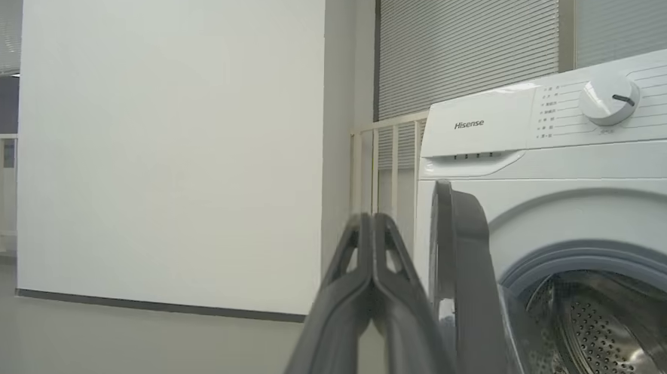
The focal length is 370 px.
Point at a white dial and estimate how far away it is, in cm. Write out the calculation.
Position in the image: (610, 97)
Edge pixels: (586, 84), (631, 114)
Size in pixels = sqrt((631 - 586)^2 + (114 - 84)^2) = 54 px
Physical size: about 5.0 cm
Distance = focal length * physical size / size in pixels = 370 * 5.0 / 54 = 34.3 cm
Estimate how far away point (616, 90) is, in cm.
35.1
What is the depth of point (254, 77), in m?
1.45
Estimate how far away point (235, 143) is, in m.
1.47
